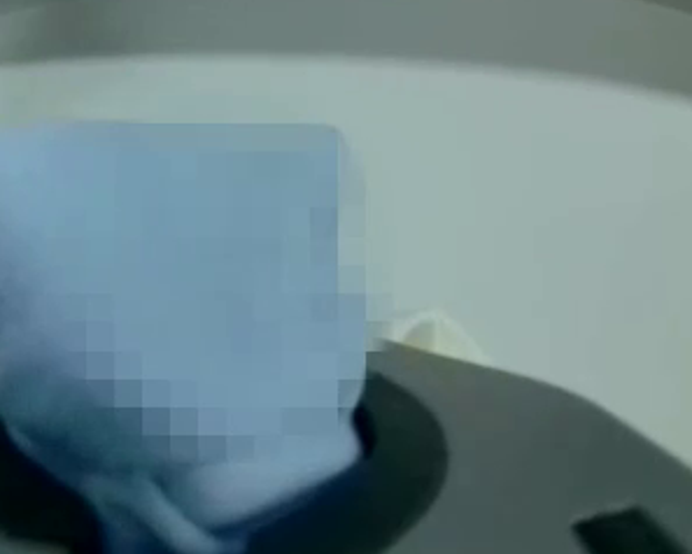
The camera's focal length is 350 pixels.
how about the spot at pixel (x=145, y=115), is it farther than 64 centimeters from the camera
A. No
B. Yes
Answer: A. No
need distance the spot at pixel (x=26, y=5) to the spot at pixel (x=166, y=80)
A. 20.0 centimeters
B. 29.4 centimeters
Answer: B. 29.4 centimeters
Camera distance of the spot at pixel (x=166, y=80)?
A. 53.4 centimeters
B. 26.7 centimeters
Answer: B. 26.7 centimeters
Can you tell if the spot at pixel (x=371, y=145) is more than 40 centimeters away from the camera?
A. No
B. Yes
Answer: A. No
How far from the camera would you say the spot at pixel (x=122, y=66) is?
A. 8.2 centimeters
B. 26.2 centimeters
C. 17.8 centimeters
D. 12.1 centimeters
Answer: B. 26.2 centimeters
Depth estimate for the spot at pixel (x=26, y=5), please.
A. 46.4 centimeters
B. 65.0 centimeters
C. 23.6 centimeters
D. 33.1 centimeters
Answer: C. 23.6 centimeters
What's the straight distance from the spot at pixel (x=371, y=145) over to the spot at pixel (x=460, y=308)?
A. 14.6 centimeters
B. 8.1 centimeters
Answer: A. 14.6 centimeters
